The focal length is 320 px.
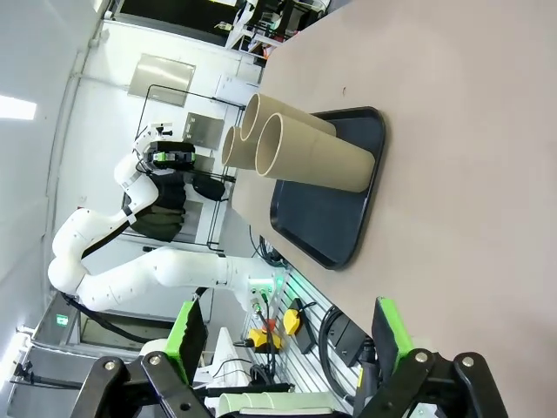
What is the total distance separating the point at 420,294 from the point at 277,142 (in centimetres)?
28.2

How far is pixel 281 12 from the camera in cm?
256.3

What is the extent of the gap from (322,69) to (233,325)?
3.27 m

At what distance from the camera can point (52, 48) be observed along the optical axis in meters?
2.35

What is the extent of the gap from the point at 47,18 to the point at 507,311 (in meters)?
3.67

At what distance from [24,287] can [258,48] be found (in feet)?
12.91

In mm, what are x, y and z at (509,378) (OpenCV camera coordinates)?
(210, 145, 204)

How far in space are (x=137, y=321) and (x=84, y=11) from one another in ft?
15.54

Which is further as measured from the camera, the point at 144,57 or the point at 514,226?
the point at 144,57

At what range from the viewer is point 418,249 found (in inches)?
13.70

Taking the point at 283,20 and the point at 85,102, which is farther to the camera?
the point at 85,102

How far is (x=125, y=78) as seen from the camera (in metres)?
3.49

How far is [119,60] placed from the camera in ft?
11.12

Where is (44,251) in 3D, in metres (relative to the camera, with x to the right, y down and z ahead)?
(-3.127, 0.425, 3.370)

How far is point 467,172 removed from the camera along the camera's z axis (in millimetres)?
298

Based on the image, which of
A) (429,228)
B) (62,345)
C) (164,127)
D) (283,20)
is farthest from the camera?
(62,345)

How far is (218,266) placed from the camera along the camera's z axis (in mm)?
939

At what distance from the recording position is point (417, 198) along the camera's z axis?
36.2 cm

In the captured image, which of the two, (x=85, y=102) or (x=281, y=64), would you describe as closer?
(x=281, y=64)

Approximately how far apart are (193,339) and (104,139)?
4.26m

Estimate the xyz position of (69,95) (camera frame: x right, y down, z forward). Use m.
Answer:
(-2.626, -1.551, 3.105)

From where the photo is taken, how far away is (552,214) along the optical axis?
7.96 inches

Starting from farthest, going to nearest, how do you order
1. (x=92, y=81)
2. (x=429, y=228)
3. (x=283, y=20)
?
(x=92, y=81) → (x=283, y=20) → (x=429, y=228)
